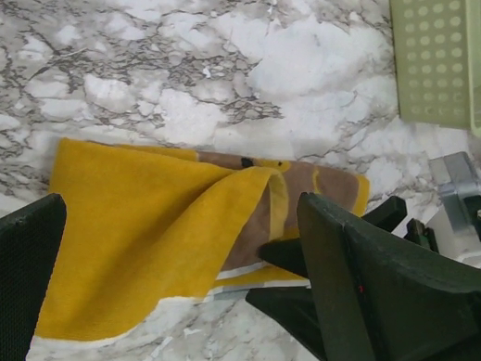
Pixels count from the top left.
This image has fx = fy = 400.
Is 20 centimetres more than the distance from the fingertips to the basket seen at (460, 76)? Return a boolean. False
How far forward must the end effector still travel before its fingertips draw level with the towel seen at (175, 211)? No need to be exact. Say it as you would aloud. Eight centimetres.
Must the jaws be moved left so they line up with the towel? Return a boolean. True
